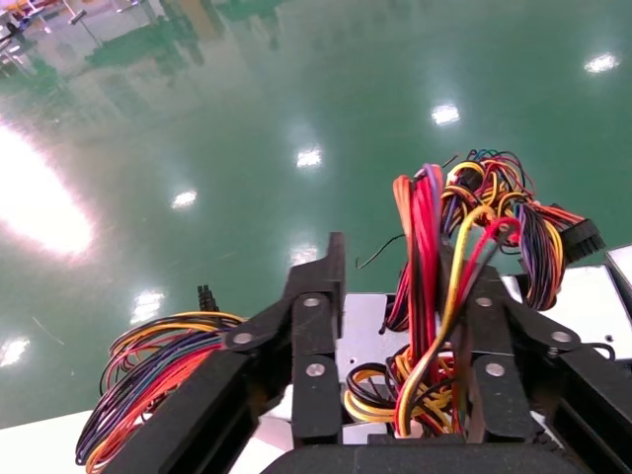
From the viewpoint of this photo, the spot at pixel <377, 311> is 0.28 m away.
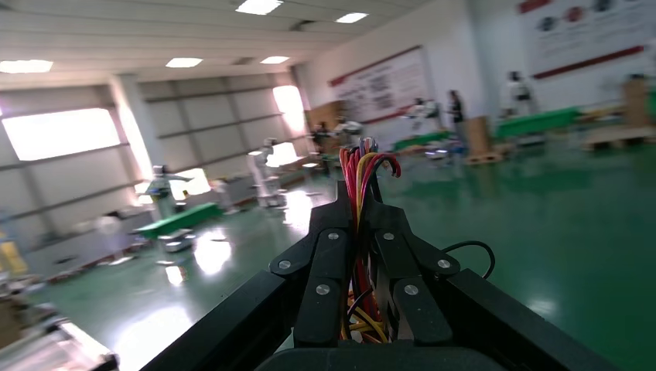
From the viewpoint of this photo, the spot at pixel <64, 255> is 5.64 m away.
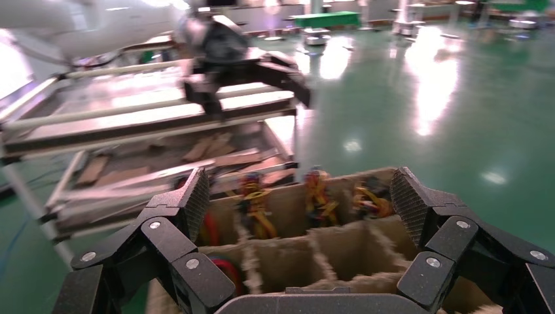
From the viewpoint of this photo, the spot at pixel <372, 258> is 0.43 m away.
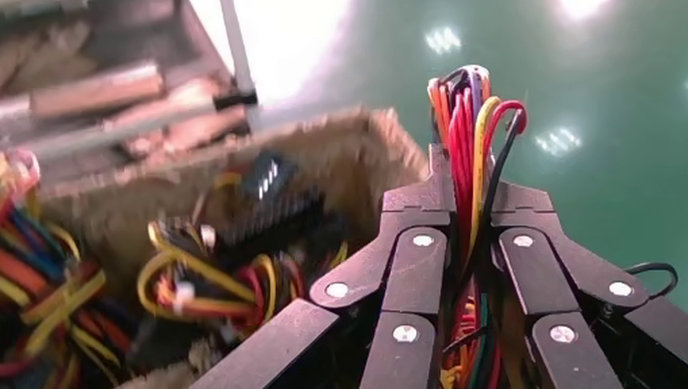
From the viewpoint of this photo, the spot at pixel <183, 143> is 1.11 m away.
